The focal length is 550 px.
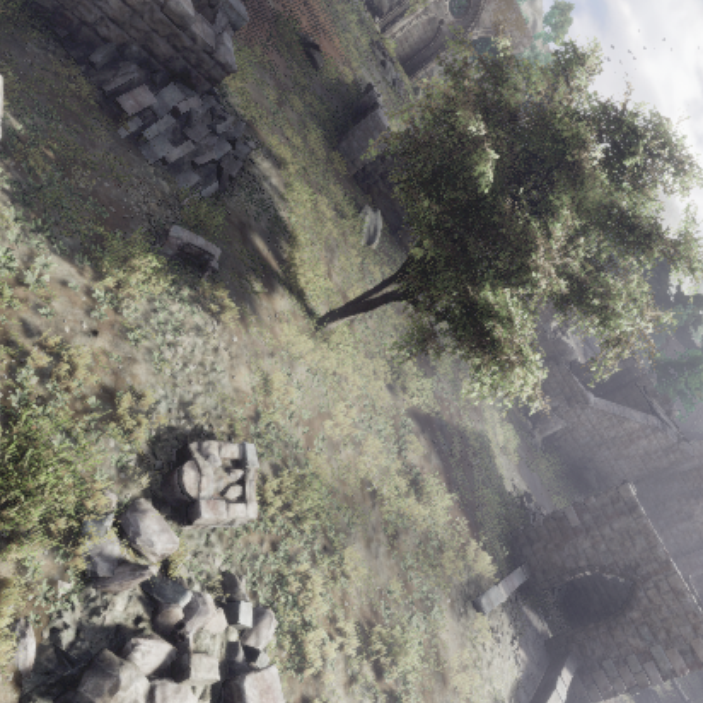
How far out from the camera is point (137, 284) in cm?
1054

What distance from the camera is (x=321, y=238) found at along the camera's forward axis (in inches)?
741

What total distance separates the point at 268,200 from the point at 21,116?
23.3 ft

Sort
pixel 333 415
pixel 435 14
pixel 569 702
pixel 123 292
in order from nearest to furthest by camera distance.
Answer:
pixel 123 292, pixel 333 415, pixel 569 702, pixel 435 14

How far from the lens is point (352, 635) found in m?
11.1

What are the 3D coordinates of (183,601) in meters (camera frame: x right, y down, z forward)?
(-2.34, 3.50, 7.78)

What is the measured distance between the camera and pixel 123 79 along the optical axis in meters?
12.3

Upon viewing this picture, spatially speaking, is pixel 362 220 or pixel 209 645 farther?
pixel 362 220

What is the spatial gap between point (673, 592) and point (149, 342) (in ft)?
59.9

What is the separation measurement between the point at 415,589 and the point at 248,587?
571 cm

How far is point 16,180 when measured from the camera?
9294 mm

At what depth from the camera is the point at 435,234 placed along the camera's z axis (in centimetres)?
1142

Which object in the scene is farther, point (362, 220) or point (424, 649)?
point (362, 220)

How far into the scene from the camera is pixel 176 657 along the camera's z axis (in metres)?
7.51

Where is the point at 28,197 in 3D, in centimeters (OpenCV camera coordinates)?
(-535, -257, 934)

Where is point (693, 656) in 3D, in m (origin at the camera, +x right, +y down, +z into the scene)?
(11.10, 9.85, 17.19)

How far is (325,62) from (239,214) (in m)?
15.5

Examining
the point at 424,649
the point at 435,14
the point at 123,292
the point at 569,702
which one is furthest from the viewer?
the point at 435,14

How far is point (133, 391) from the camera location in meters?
9.34

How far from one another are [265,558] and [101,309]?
208 inches

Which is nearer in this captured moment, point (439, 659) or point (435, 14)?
point (439, 659)

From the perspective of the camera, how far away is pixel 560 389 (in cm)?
3381

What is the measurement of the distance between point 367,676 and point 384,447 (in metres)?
6.27
